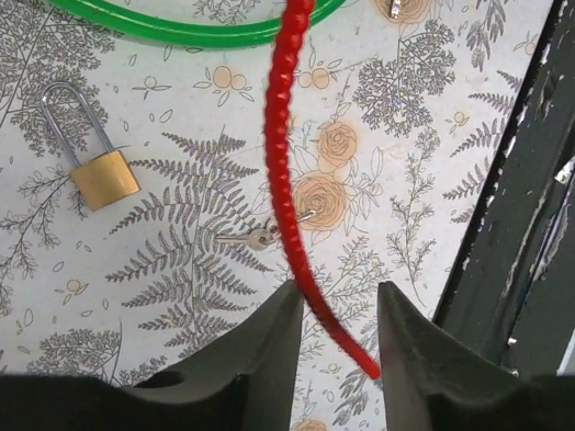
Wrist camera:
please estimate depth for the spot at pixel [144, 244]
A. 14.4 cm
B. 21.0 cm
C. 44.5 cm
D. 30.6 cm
D.
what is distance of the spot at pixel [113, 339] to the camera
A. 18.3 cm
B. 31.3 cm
B.
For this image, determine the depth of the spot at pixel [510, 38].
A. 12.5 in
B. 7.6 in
A.
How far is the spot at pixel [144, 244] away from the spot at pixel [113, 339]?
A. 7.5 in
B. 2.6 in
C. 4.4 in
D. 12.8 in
B.
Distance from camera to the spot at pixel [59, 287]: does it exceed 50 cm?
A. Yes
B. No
B.
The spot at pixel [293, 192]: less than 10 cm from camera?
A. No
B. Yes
A.
